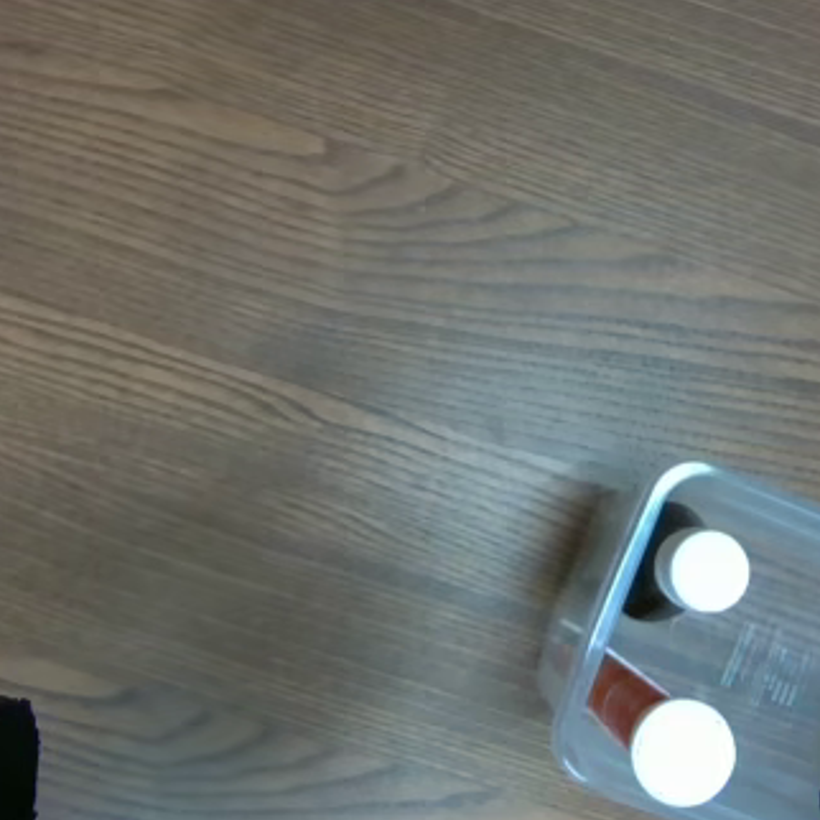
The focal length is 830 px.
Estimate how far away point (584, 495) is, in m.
0.41
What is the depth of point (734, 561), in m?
0.30
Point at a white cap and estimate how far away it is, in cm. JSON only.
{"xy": [683, 744], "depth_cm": 26.7}
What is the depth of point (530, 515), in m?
0.41
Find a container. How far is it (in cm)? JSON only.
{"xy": [795, 658], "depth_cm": 41.6}
